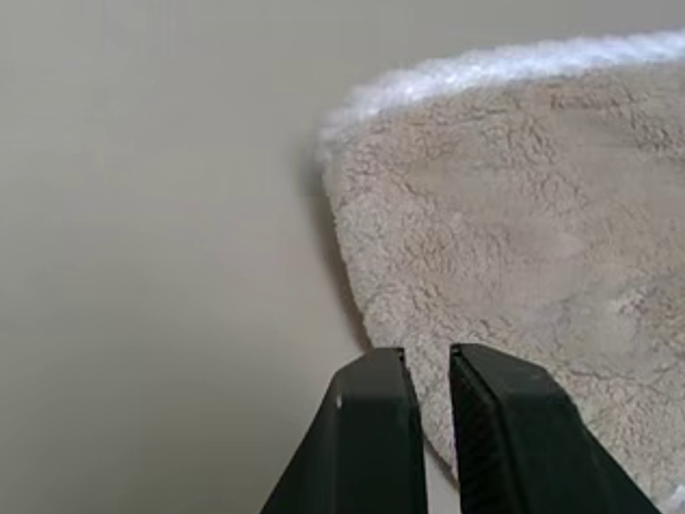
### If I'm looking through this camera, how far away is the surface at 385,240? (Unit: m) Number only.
0.195

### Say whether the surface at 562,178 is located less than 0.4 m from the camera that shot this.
yes

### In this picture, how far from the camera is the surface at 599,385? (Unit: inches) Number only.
7.2

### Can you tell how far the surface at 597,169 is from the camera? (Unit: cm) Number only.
21.9

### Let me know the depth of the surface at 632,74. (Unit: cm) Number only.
22.9

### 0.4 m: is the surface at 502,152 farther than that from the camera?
no

